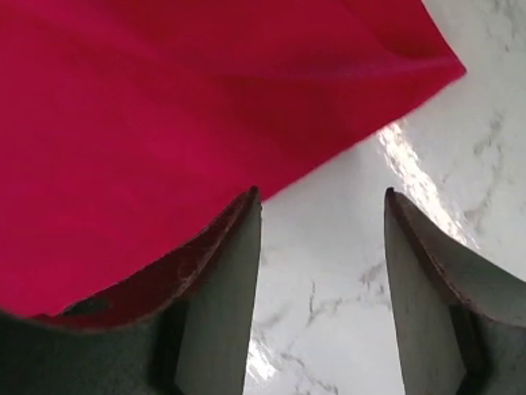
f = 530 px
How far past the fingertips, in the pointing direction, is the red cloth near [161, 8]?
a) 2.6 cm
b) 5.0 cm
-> b
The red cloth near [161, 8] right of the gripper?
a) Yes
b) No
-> b
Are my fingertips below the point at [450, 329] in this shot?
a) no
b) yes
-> a
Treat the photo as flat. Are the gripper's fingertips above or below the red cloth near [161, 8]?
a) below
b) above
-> a
